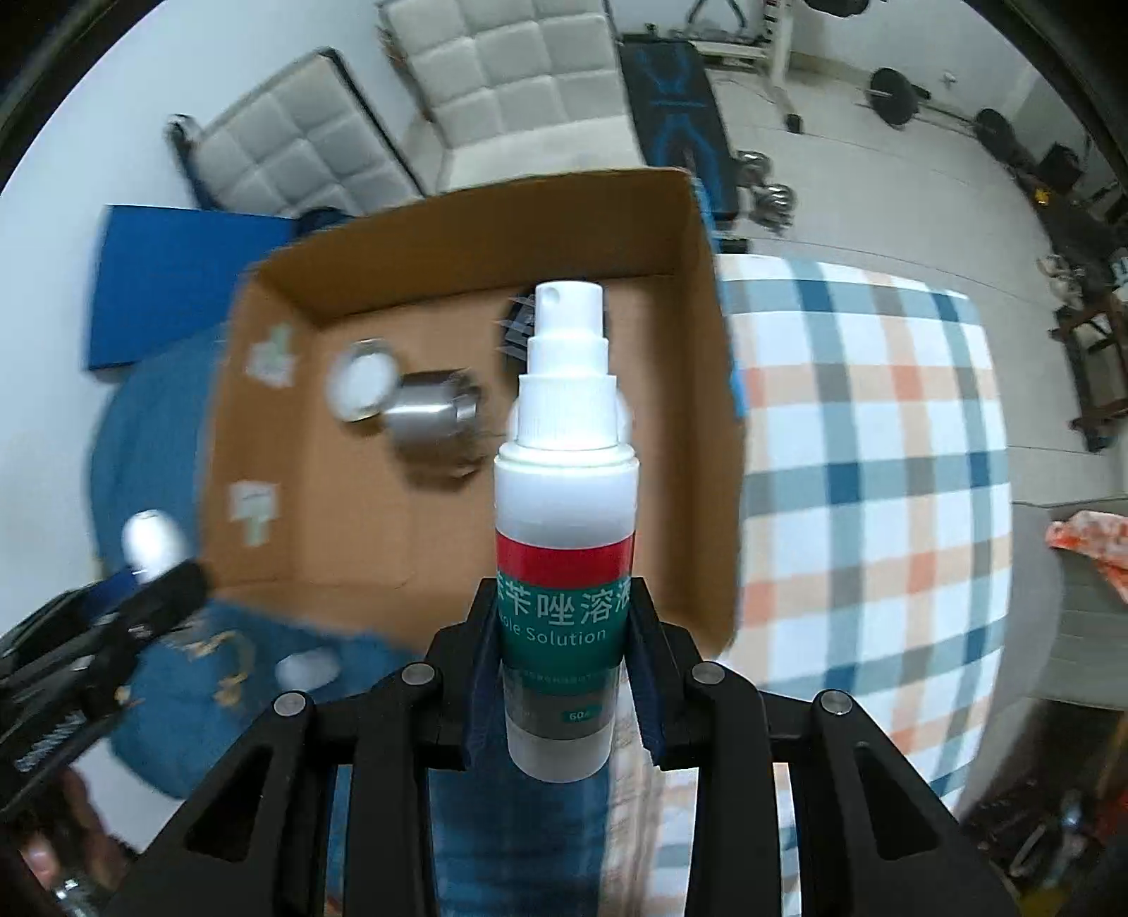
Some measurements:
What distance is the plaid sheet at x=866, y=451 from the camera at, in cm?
about 25.1cm
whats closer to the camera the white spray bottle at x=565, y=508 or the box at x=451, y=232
the white spray bottle
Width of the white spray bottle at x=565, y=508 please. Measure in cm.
about 3.0cm
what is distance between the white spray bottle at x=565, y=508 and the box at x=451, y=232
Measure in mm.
about 237mm
